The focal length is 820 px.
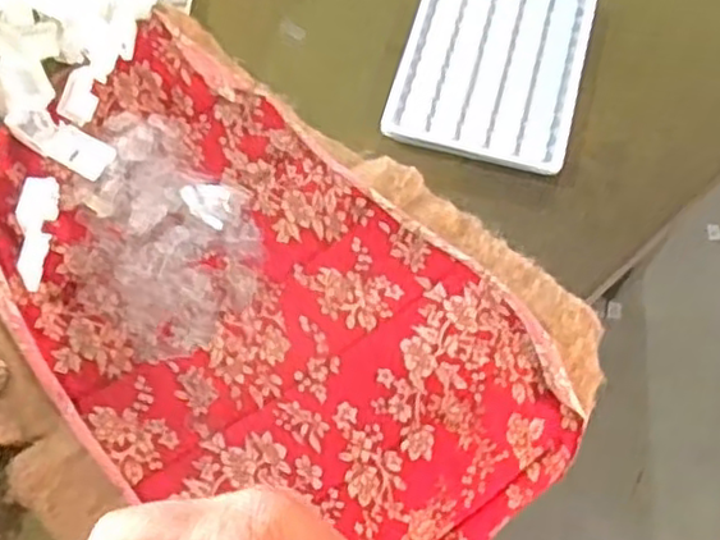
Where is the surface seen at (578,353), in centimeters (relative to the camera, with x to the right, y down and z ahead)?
(10.2, 3.9, 38.3)

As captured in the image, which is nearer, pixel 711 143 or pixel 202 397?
pixel 202 397

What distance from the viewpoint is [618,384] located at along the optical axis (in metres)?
1.126

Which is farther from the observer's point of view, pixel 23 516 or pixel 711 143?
pixel 711 143

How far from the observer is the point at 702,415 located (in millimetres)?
1090

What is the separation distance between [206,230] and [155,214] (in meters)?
0.026

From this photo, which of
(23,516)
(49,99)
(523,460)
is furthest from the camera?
(49,99)

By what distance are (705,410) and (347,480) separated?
88.7cm

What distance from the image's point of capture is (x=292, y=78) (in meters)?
0.461

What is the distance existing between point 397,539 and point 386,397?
2.44 inches

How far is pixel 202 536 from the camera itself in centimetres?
23.3

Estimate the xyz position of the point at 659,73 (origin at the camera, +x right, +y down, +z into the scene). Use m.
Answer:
(0.167, -0.109, 0.470)

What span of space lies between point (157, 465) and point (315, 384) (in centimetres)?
7.6

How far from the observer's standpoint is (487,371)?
370mm

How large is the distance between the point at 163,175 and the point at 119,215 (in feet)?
0.096

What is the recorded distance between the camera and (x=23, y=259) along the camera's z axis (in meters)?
0.374

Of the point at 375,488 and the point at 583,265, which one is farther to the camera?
the point at 583,265

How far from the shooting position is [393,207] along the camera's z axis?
40.0 centimetres

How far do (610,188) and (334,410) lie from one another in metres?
0.189

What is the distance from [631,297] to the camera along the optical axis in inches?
47.44

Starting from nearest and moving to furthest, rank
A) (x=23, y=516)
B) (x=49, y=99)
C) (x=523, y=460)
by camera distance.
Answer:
(x=23, y=516), (x=523, y=460), (x=49, y=99)

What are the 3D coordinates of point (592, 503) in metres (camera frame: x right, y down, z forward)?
(0.302, 0.303, 1.045)

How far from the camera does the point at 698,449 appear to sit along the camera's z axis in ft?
3.513
